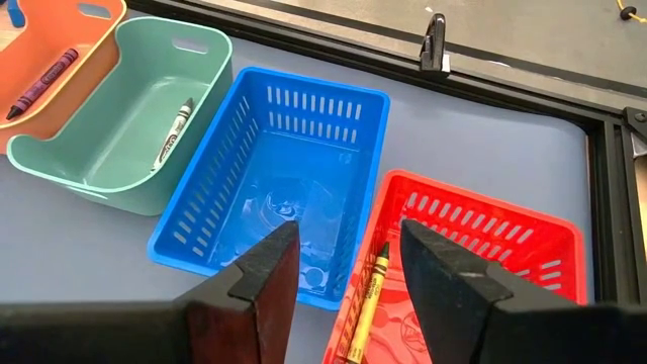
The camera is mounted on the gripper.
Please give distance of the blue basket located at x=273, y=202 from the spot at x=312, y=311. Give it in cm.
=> approximately 8.4 centimeters
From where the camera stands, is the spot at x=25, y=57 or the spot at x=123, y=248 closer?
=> the spot at x=123, y=248
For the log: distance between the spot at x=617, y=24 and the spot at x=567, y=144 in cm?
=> approximately 214.9 centimeters
